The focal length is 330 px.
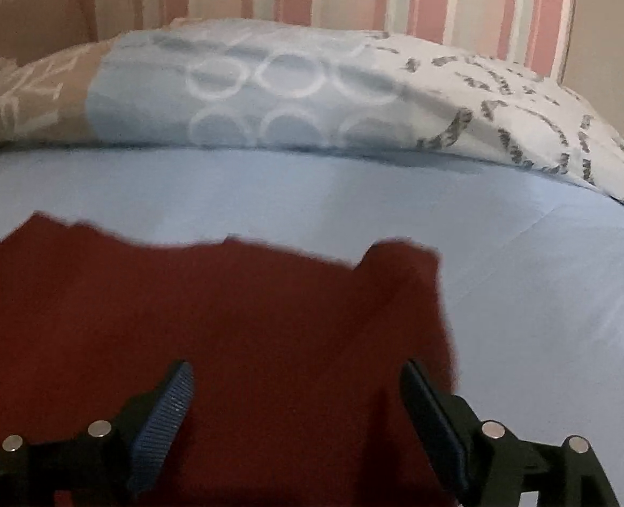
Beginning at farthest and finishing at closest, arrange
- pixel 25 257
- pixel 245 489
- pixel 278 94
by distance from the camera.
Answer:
pixel 278 94 → pixel 25 257 → pixel 245 489

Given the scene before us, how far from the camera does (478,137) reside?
1.241ft

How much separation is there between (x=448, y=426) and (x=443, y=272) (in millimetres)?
198

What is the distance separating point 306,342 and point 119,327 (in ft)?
0.38

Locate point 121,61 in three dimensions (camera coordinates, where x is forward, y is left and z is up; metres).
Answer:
(0.411, 0.305, 0.325)

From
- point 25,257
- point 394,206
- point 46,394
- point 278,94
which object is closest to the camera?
point 46,394

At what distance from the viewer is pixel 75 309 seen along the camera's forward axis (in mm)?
180

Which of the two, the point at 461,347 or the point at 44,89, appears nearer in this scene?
the point at 461,347

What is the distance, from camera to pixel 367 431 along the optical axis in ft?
0.41

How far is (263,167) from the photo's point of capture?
1.256ft

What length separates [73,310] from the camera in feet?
0.59

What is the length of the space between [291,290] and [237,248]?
6.1 cm

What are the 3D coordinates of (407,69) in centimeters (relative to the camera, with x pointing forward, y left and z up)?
(42.9, -14.6, 27.8)

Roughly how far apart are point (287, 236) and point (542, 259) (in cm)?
25.6

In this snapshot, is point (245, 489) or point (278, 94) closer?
point (245, 489)

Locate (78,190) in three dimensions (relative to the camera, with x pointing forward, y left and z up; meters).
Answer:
(0.342, 0.297, 0.087)

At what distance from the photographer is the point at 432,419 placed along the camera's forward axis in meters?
0.08

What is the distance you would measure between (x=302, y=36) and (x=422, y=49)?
9.15 inches

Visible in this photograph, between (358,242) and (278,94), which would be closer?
(358,242)

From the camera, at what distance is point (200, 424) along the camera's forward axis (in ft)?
0.42

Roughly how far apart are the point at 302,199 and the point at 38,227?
0.27 m

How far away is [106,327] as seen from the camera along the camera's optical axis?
0.564ft

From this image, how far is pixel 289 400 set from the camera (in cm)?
14.0
